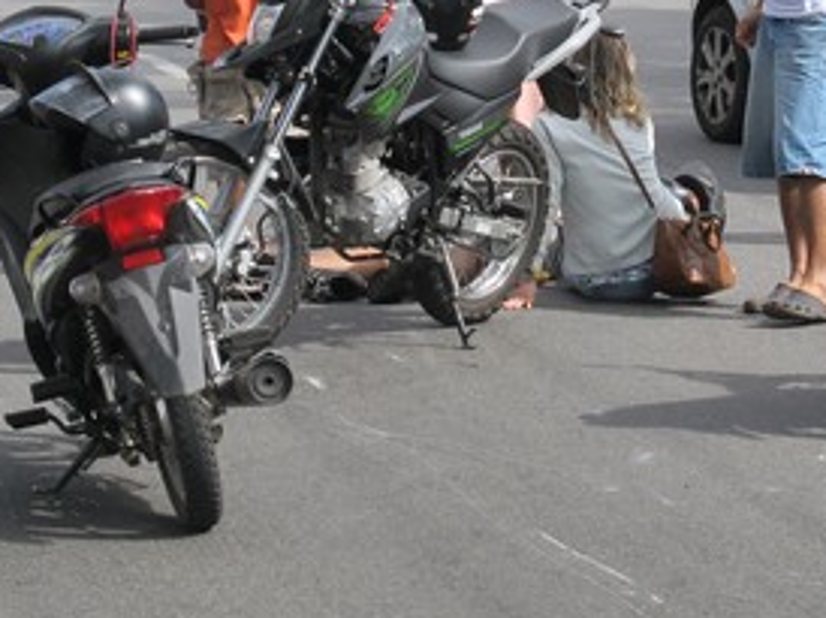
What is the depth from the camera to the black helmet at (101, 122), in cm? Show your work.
Edges: (30, 112), (169, 112)
Actual span parallel to the image plane ~ 34.4 cm
Span in the image = 169 - 30 = 139 px
Focal length ~ 3430 px
Depth = focal length * actual span / span in the image = 3430 * 34.4 / 139 = 848.9 cm
